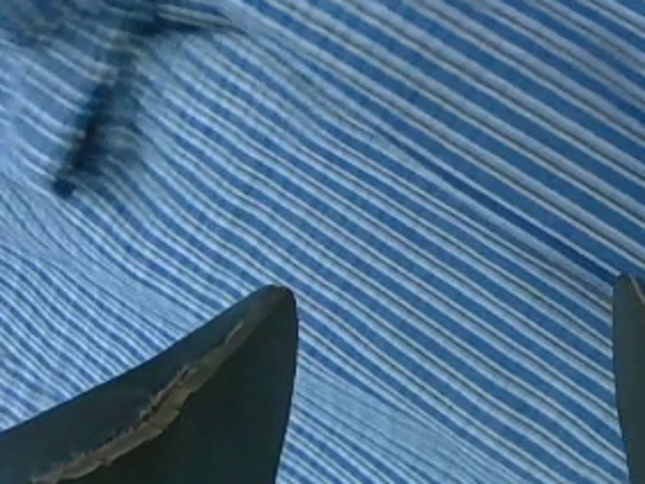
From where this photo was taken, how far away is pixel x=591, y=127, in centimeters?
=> 20.2 centimeters
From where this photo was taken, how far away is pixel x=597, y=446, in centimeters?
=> 22.7 centimeters
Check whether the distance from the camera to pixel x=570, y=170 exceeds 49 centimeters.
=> No
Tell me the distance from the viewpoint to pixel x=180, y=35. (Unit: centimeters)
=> 26.1 centimeters
